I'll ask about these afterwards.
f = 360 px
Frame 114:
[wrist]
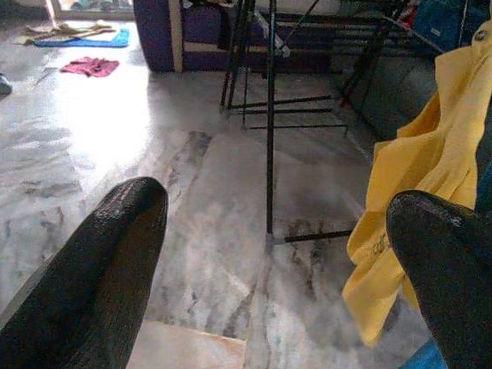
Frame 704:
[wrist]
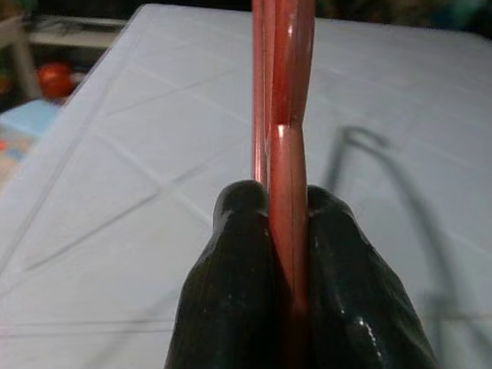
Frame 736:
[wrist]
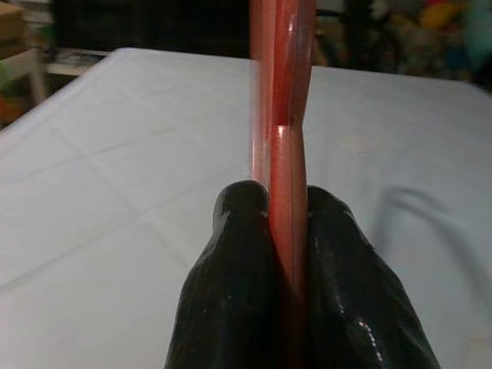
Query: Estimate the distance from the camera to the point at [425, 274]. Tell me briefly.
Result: Around 9.8 inches.
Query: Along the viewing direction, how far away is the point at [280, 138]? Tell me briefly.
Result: Around 3.1 inches.
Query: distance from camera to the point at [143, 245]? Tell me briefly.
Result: It's about 9.6 inches away.
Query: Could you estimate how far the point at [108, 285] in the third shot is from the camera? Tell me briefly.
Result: The depth is 8.4 inches.
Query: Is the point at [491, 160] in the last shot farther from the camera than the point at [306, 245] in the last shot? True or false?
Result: True
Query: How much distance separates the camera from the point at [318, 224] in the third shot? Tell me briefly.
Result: Maybe 2.8 inches.
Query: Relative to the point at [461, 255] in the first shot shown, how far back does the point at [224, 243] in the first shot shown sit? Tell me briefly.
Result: Roughly 38.5 inches farther from the camera.
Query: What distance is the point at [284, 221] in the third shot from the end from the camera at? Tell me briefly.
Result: Roughly 44.9 inches.
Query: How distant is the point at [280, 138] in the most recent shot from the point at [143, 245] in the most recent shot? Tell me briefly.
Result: Around 7.4 inches, point to point.
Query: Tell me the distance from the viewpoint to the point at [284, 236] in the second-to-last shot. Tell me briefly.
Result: It's 2.8 inches away.
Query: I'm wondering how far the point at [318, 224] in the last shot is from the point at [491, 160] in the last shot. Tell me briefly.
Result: Best guess: 18.3 inches.
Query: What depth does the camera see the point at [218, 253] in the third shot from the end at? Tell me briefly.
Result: Close to 40.2 inches.
